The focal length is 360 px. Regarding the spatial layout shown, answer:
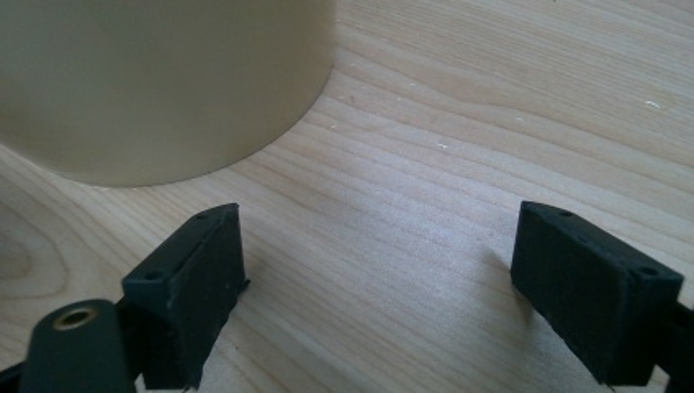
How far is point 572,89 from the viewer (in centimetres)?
13.9

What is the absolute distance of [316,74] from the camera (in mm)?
127

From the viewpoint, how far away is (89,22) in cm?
6.7

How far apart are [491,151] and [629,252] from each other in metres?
0.066

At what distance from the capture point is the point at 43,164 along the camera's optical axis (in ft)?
0.366

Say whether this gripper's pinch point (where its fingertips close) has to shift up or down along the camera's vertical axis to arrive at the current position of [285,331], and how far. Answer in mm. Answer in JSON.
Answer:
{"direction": "down", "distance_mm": 30}

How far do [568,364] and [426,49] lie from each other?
0.402ft

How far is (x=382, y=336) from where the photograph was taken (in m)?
0.095

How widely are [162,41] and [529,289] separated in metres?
0.102

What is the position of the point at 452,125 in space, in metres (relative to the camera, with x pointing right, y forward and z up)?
(0.039, 0.130, 0.026)

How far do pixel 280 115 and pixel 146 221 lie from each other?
0.179 ft

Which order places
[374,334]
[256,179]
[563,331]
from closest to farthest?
[563,331] → [374,334] → [256,179]

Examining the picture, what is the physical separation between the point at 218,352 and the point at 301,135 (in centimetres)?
7.4

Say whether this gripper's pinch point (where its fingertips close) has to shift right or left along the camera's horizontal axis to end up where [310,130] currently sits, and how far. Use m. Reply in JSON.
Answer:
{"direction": "left", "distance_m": 0.022}

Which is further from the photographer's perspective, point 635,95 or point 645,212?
point 635,95

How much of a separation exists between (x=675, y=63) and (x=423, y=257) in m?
0.140

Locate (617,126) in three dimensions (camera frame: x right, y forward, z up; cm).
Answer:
(10.0, 12.9, 2.5)

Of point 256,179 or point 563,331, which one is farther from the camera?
point 256,179

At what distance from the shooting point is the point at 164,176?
0.113 metres

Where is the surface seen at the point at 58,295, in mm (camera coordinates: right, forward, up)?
(-81, 100, -28)

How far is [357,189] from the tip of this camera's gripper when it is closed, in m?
0.011

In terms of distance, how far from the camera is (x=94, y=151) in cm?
9.7

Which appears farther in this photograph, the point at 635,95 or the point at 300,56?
the point at 635,95

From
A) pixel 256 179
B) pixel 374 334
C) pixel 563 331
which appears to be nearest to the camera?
pixel 563 331

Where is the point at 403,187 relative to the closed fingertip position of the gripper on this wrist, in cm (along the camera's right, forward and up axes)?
(1.0, 0.5, 0.9)

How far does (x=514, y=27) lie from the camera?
0.157 meters

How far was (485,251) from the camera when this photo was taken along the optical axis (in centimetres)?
10.6
